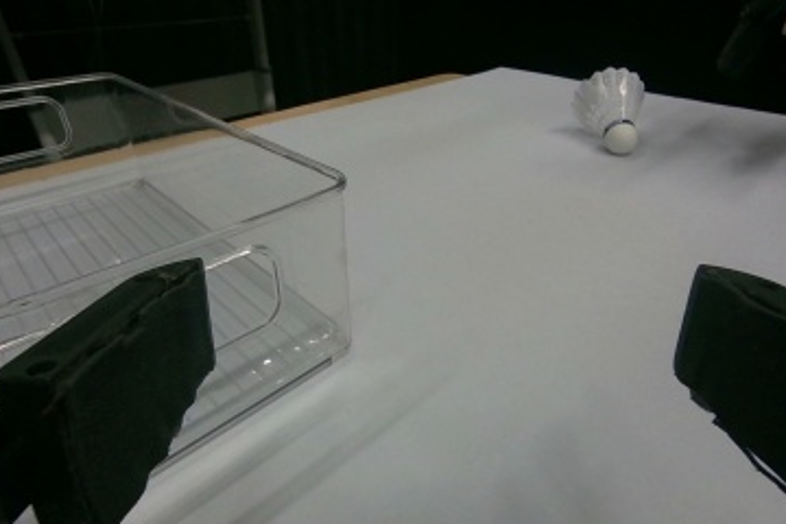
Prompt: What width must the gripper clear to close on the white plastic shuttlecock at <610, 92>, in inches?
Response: About 2.4 inches

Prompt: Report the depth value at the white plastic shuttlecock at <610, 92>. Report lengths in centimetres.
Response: About 41.7 centimetres

